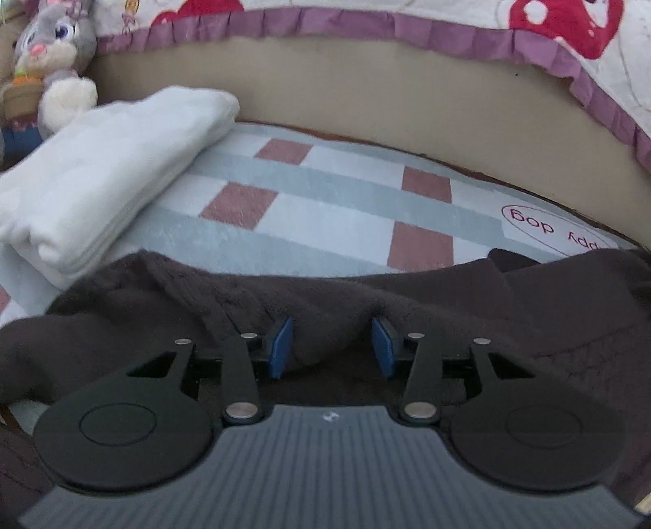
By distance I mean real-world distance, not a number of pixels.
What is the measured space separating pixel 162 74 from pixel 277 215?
40.1 cm

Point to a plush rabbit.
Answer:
(53, 61)

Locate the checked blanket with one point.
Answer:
[326, 204]

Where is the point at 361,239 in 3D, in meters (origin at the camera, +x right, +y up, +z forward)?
(0.032, 0.023, 0.316)

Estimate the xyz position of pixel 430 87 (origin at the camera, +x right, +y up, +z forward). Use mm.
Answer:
(137, 237, 357)

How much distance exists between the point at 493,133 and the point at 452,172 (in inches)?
3.56

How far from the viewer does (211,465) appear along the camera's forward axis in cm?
4.6

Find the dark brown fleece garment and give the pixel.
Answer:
(326, 293)

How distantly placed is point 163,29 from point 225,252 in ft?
1.44

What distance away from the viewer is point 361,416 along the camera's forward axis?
0.06 m

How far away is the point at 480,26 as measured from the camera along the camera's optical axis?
0.866ft

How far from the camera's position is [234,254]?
0.28 meters

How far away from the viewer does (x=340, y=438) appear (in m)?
0.06

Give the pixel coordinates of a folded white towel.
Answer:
[102,179]

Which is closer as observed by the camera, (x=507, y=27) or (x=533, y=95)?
(x=507, y=27)

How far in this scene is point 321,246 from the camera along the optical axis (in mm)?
303

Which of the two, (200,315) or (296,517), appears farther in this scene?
(200,315)

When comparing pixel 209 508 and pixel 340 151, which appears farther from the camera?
pixel 340 151

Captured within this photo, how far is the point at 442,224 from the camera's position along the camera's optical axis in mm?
346

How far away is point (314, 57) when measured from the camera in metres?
0.37

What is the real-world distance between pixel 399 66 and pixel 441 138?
12.2 cm
